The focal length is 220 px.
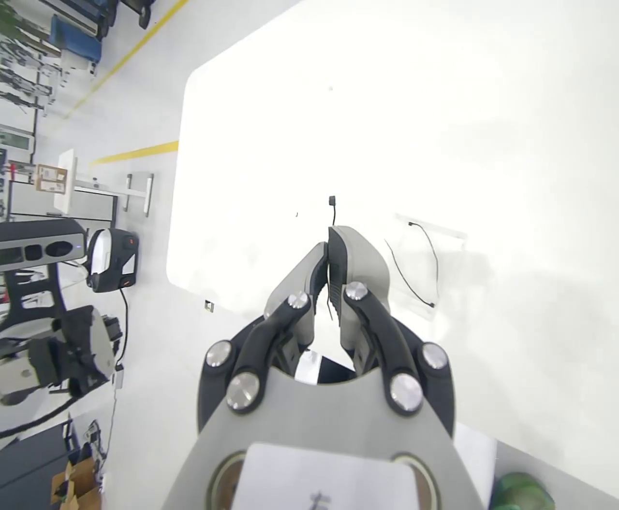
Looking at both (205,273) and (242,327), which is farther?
(242,327)

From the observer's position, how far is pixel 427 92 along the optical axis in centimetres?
26.4

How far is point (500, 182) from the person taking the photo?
22.2 cm

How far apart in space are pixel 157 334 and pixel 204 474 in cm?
281.6

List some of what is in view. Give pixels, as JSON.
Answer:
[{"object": "zip tie", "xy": [331, 200]}]

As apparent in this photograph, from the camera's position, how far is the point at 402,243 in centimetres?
27.3

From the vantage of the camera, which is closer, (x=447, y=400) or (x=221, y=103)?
(x=447, y=400)

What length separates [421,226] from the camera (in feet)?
0.858

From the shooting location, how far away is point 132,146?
8.804ft

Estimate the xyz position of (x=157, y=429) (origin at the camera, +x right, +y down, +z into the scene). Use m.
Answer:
(-1.618, 1.815, 2.050)

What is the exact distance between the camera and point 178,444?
1839 mm

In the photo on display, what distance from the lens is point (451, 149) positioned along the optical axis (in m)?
0.247

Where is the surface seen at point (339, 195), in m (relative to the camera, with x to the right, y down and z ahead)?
(0.017, -0.065, 0.326)

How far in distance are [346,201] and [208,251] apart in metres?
0.377

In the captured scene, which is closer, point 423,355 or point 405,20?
point 423,355

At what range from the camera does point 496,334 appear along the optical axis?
219 millimetres

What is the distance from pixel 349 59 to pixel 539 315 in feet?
1.317

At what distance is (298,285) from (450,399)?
0.216 ft
